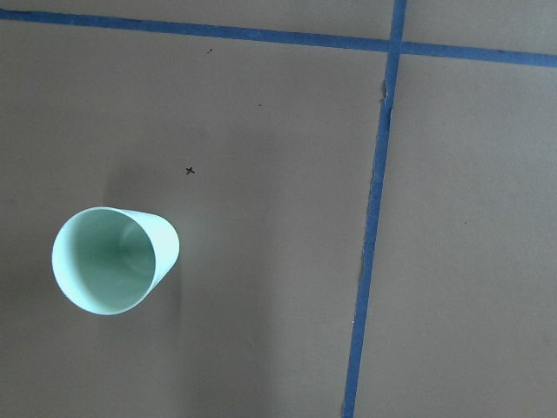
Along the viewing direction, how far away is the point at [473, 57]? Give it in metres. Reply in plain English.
Relative to the camera, the point at [473, 57] sits at a depth of 0.340 m.
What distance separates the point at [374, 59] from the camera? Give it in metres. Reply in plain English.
The distance between the lens and the point at [374, 59] is 0.345 m.
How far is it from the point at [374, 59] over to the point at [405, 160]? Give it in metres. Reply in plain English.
As the crow flies, the point at [374, 59] to the point at [405, 160] is 0.091 m.
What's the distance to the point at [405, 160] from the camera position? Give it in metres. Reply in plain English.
The estimated depth of the point at [405, 160] from the camera is 0.348 m.
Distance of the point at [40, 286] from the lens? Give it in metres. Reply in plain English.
The range from the camera to the point at [40, 286] is 0.373 m.
